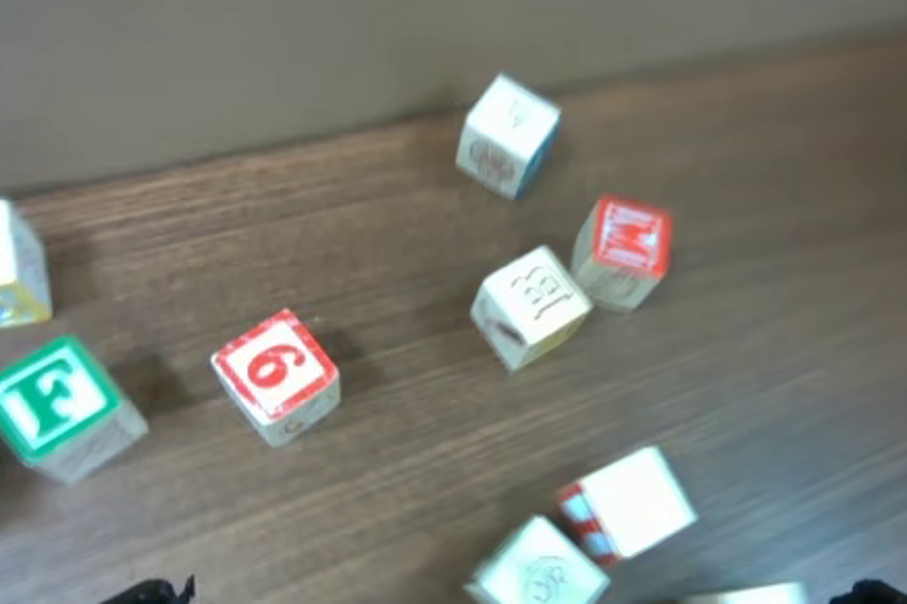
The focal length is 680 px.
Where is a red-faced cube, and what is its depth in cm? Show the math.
Position in the image: (623, 248)
Edges: (607, 308), (635, 203)
Span in the image = sqrt((635 - 607)**2 + (308 - 203)**2) = 109 px
Physical span ~ 4.4 cm
Distance from the camera = focal length * physical span / span in the image = 680 * 4.4 / 109 = 27.4 cm
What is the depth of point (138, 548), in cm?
21.8
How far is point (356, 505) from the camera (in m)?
0.238
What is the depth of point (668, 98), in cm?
34.1
